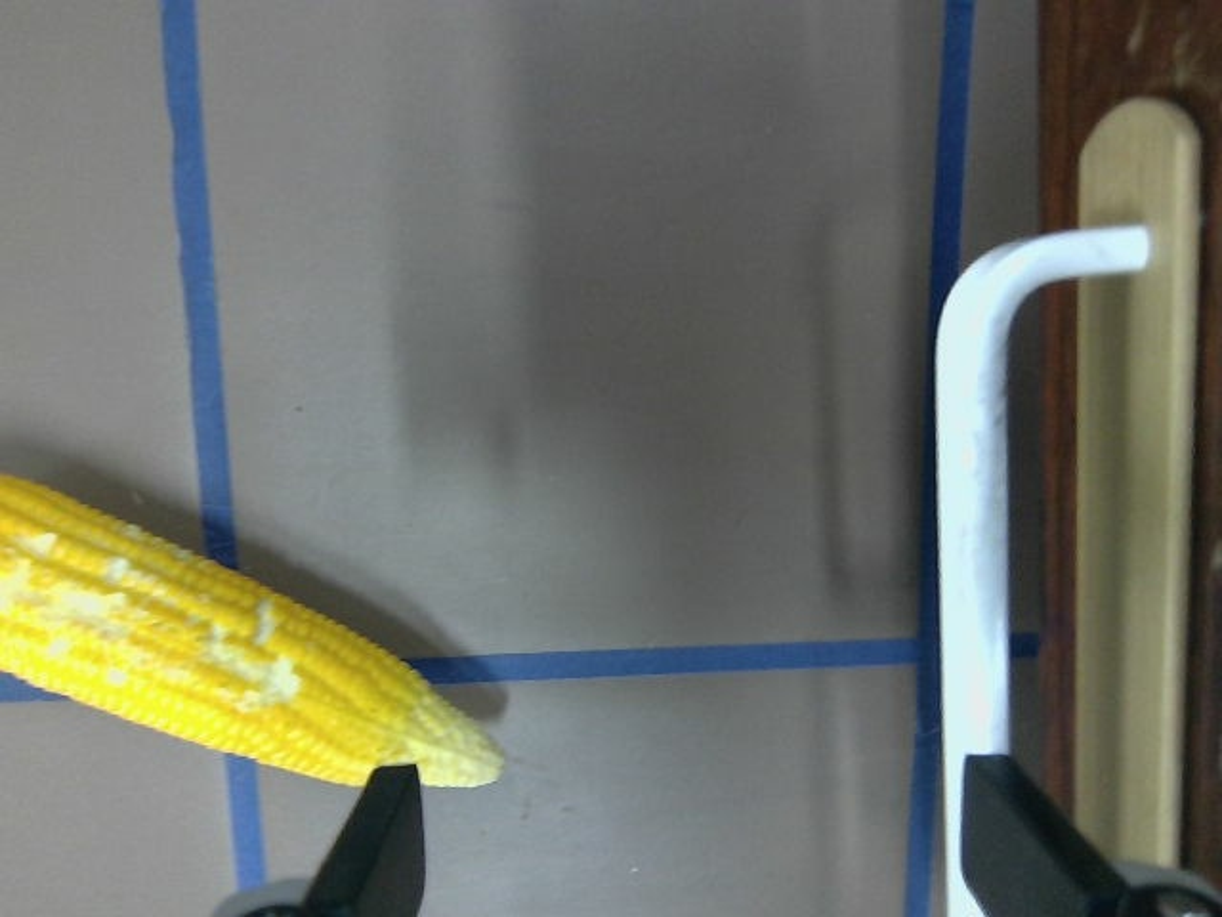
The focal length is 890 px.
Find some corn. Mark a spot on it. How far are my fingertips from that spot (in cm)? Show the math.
Where the fingertips would meet: at (684, 779), depth ≈ 16.0 cm
Corn: at (121, 621), depth ≈ 24.8 cm
Ahead = object depth - fingertip depth = 24.8 - 16.0 = 8.8 cm
Right of the fingertips ≈ -15.1 cm
Down from the fingertips ≈ -1.3 cm
Straight-line distance = sqrt(ahead^2 + right^2 + down^2) = sqrt(8.8^2 + (-15.1)^2 + (-1.3)^2) = 17.5 cm
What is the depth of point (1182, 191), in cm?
15.2
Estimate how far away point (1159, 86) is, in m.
0.166
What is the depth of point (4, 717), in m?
0.294
